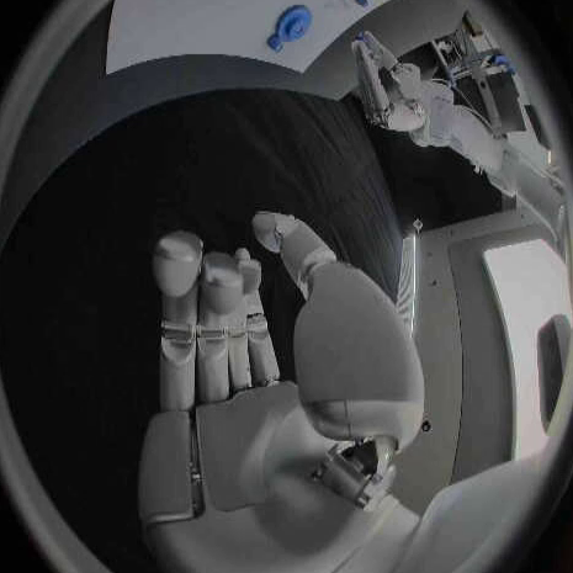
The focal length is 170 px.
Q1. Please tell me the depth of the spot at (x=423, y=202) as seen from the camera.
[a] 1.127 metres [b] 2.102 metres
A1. b

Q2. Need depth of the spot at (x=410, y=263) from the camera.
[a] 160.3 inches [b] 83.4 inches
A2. b

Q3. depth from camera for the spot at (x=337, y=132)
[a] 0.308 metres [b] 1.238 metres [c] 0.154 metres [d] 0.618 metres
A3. b

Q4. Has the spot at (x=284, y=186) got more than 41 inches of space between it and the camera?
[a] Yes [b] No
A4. b

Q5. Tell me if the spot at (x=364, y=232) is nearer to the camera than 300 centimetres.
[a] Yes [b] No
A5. a

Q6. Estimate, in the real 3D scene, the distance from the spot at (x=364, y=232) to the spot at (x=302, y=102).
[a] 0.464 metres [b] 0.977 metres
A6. b

